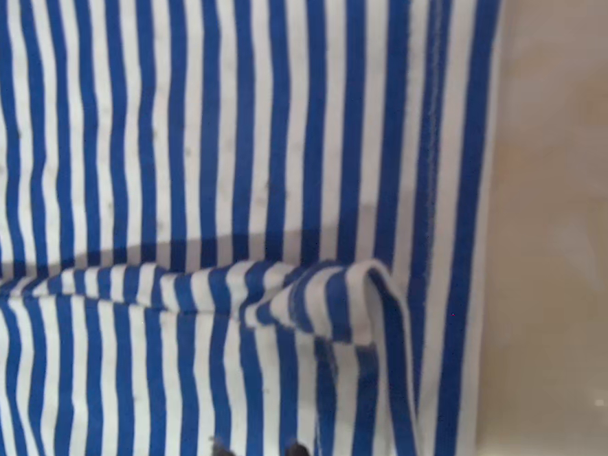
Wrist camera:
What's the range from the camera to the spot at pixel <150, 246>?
Close to 12.7 centimeters.

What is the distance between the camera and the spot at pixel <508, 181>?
It's about 10.7 centimeters away.

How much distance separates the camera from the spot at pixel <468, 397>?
11.7 centimeters, roughly.

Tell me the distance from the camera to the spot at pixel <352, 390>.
Maybe 10.9 centimeters.

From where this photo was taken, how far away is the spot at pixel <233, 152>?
That's 11.7 centimeters.

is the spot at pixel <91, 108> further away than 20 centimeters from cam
no

